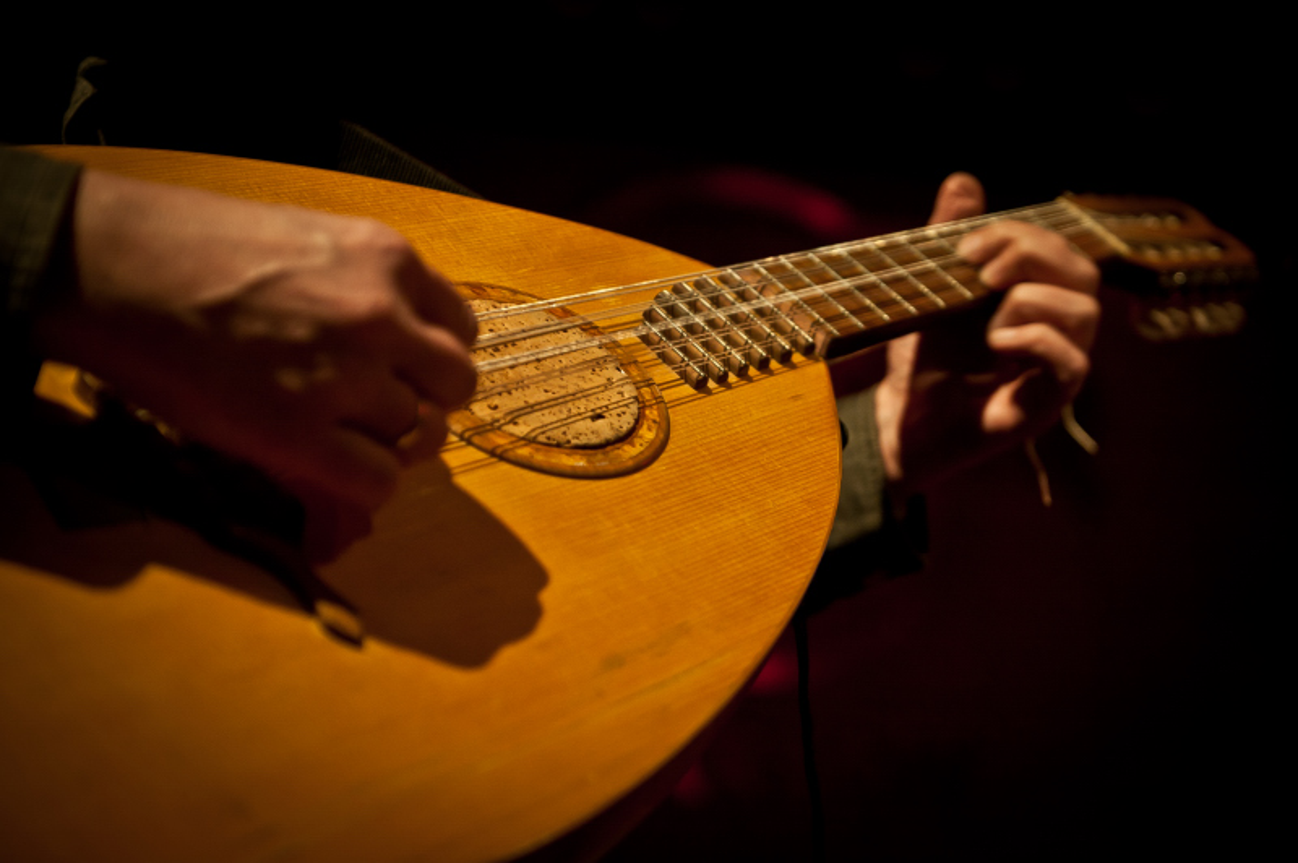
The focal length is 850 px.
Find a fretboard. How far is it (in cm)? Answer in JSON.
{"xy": [834, 294], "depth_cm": 42.9}
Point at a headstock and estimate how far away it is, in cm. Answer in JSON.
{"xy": [1172, 265], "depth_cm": 53.0}
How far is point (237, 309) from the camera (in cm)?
24.6
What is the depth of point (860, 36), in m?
0.69
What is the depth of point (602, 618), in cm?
29.4
